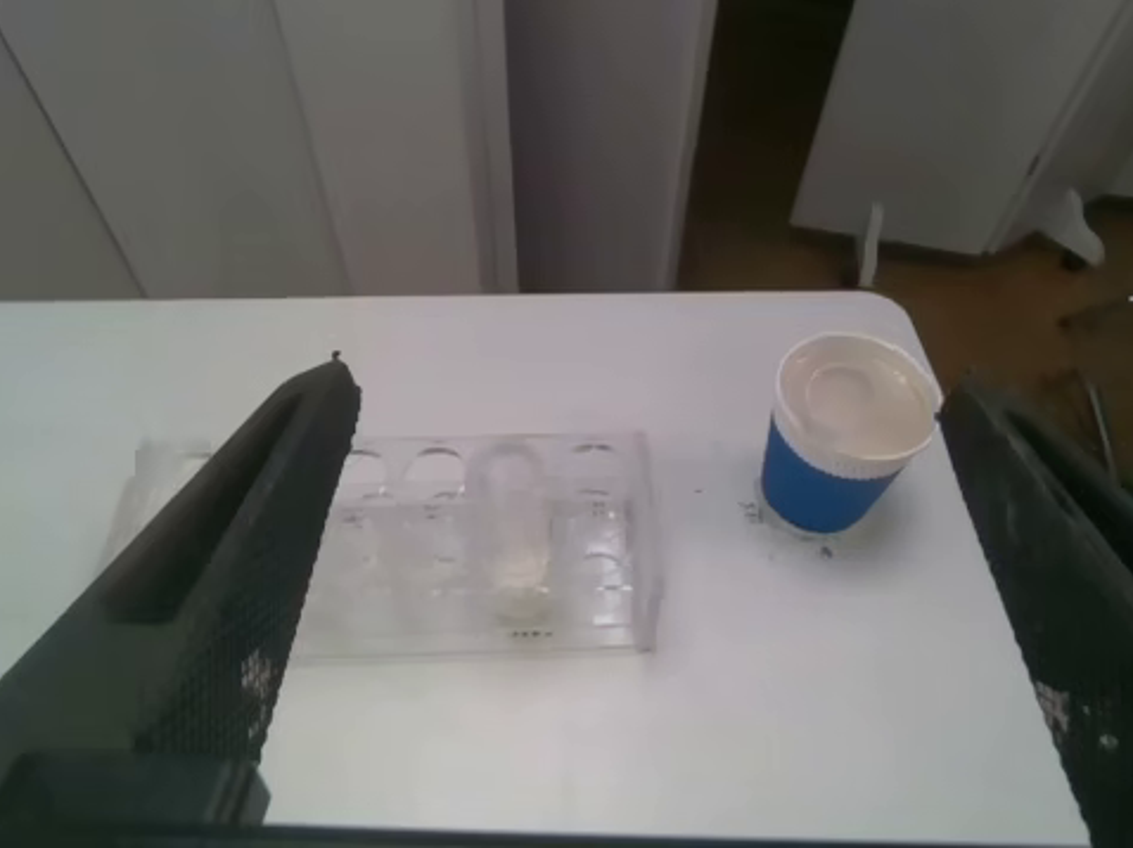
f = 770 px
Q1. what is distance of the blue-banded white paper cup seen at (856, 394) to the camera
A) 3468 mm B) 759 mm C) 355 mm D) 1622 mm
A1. C)

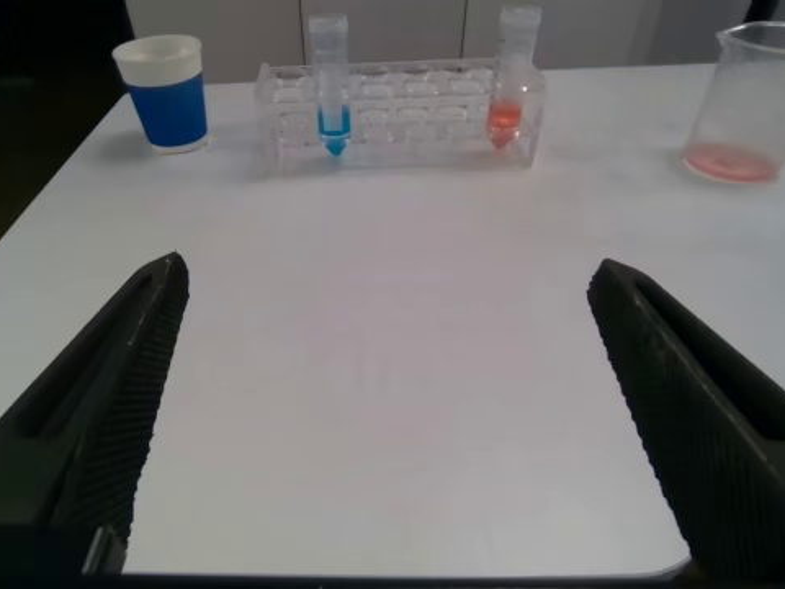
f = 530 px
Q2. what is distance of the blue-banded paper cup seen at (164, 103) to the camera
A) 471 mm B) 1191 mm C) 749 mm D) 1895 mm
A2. A)

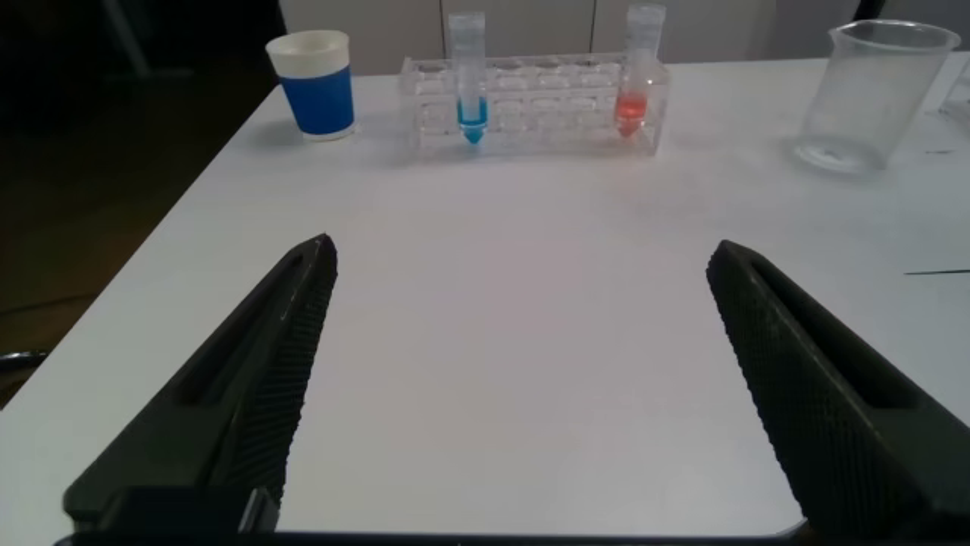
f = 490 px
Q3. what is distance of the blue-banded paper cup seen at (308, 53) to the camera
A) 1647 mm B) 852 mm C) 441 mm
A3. C)

